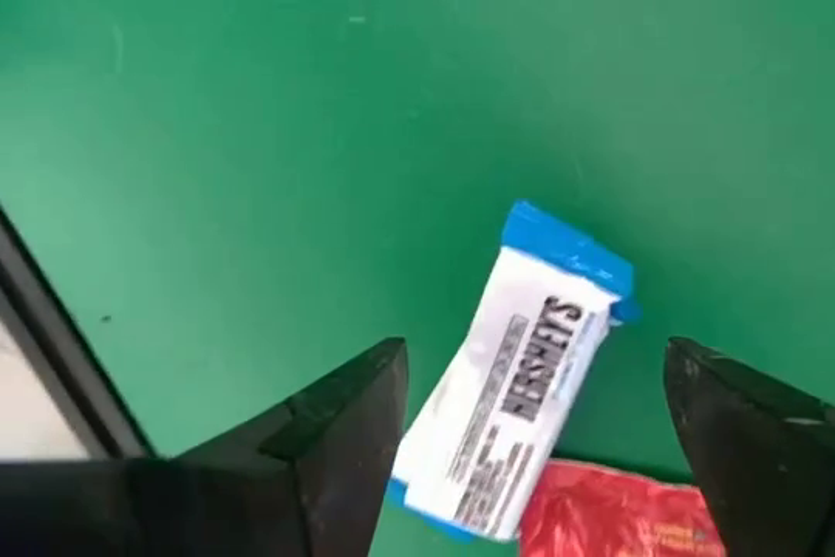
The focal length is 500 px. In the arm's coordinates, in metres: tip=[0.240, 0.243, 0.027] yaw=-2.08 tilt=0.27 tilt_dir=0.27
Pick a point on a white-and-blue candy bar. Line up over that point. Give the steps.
White-and-blue candy bar: pixel (518, 379)
Going straight down, the gripper lands at: (546, 341)
Gap right in the picture ≈ -0.007 m
Gap up in the picture ≈ -0.011 m
Picture right, in the arm's axes = (cos(yaw), sin(yaw)) = (cos(-2.08), sin(-2.08)) = (-0.487, -0.873)
Picture up, in the arm's axes = (-sin(yaw), cos(yaw)) = (0.873, -0.487)
Move = gap right × picture right + gap up × picture up = -0.007 × (-0.487, -0.873) + (-0.011) × (0.873, -0.487) = (-0.006, 0.011) m
Target = tip + move = (0.240, 0.243) + (-0.006, 0.011) = (0.234, 0.254) m
Distance to move = √((-0.006)² + 0.011²) = 0.013 m
Already lined up (within 0.02 m)? 0.013 < 0.02, so yes
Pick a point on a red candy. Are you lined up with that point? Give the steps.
Red candy: pixel (634, 519)
Going straight down, the gripper lands at: (546, 341)
Gap right in the picture ≈ 0.025 m
Gap up in the picture ≈ -0.053 m
Picture right, in the arm's axes = (cos(yaw), sin(yaw)) = (cos(-2.08), sin(-2.08)) = (-0.487, -0.873)
Picture up, in the arm's axes = (-sin(yaw), cos(yaw)) = (0.873, -0.487)
Move = gap right × picture right + gap up × picture up = 0.025 × (-0.487, -0.873) + (-0.053) × (0.873, -0.487) = (-0.058, 0.004) m
Target = tip + move = (0.240, 0.243) + (-0.058, 0.004) = (0.182, 0.247) m
Distance to move = √((-0.058)² + 0.004²) = 0.058 m
Lined up (within 0.02 m)? 0.058 ≥ 0.02, so no
